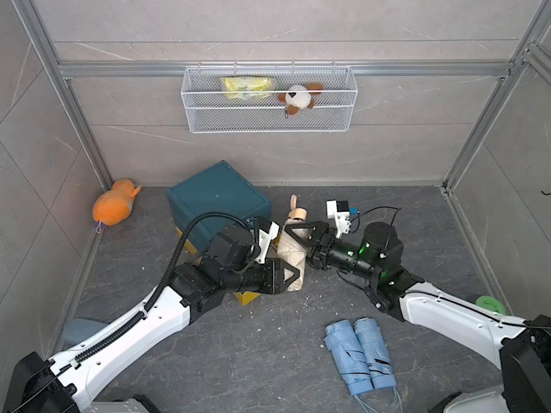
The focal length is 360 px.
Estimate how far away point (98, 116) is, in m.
1.070
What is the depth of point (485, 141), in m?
1.101
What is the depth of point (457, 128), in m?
1.103
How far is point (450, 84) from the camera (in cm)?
99.0
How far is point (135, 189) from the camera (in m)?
1.147
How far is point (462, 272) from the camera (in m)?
1.015
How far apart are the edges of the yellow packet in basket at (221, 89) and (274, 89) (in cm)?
12.7
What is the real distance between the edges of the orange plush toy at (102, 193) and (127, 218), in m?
0.111
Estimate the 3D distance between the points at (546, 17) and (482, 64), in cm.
14.9
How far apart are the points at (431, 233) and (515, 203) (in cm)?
23.3
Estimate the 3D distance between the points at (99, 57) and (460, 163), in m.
1.137
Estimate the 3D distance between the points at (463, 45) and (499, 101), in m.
0.211
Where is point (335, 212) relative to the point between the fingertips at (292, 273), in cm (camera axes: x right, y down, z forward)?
9.0, -12.8, 0.2
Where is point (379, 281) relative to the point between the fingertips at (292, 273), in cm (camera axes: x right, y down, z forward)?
15.0, -0.1, -9.6
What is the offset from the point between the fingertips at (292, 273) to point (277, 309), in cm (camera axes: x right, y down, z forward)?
-2.3, 12.7, 19.2
